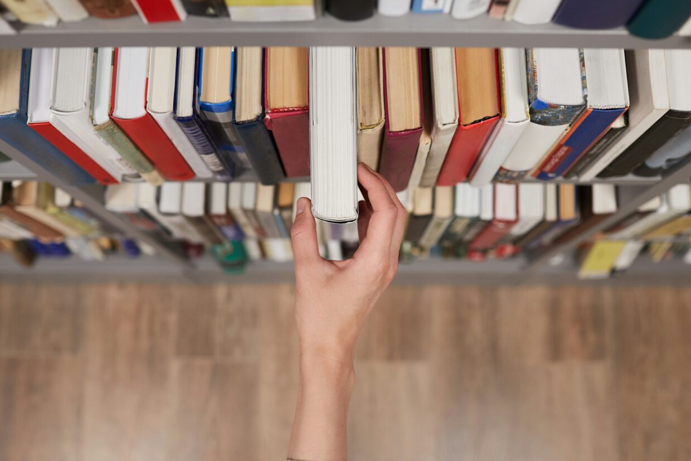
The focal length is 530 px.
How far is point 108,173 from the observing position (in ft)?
2.87

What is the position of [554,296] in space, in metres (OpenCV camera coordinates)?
(0.78, 0.25, 1.96)

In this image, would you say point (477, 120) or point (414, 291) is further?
point (414, 291)

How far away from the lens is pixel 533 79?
66 centimetres

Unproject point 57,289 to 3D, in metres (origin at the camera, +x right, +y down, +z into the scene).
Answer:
(-1.08, 0.22, 1.98)

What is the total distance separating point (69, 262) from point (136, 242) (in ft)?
1.06

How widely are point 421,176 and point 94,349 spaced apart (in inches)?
62.2

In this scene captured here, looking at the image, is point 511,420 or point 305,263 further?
point 511,420

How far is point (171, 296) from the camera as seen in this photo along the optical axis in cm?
197

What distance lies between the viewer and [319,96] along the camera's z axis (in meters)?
0.59

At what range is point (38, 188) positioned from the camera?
1081 mm

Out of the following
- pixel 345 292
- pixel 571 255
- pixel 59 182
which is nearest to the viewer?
pixel 345 292

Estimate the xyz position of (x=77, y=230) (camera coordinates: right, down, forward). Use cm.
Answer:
(-66, 0, 130)

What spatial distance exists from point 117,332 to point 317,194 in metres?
1.65

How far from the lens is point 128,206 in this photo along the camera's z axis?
1071 mm

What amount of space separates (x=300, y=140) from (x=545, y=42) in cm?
34

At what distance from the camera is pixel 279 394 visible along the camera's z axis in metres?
1.89

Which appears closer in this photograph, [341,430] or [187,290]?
[341,430]

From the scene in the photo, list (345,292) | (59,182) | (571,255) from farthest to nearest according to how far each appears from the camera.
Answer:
(571,255) > (59,182) > (345,292)

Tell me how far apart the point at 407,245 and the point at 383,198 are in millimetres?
864

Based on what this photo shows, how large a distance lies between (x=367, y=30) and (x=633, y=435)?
193 cm

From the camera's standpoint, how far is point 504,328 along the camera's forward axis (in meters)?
1.94

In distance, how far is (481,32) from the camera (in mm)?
513
